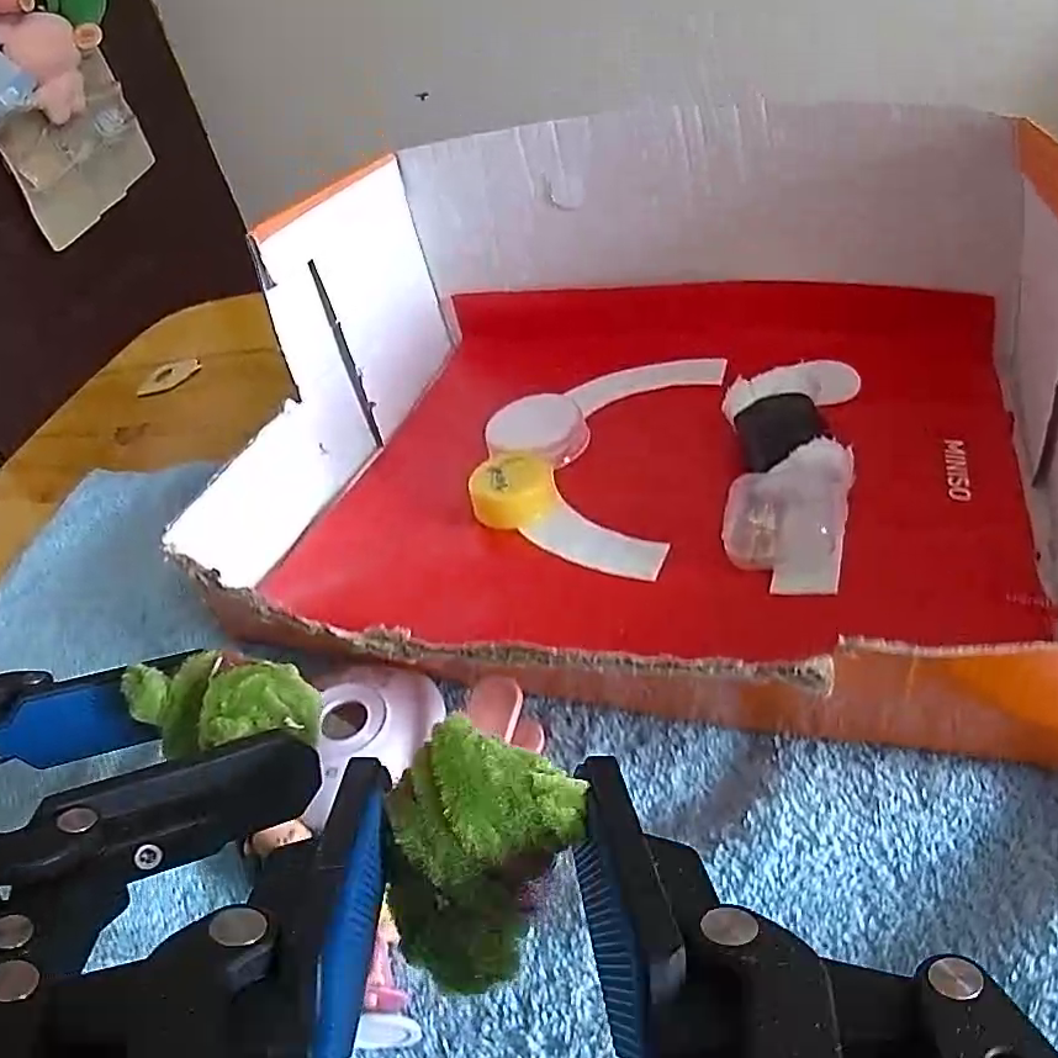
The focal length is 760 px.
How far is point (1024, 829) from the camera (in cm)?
14.0
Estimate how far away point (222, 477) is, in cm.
25.2
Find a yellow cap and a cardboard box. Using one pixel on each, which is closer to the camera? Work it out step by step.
Yellow cap: pixel (513, 492), depth ~ 25.5 cm
Cardboard box: pixel (924, 197), depth ~ 22.8 cm
Depths: 22.8 < 25.5
Closer: cardboard box
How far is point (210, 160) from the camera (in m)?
1.475
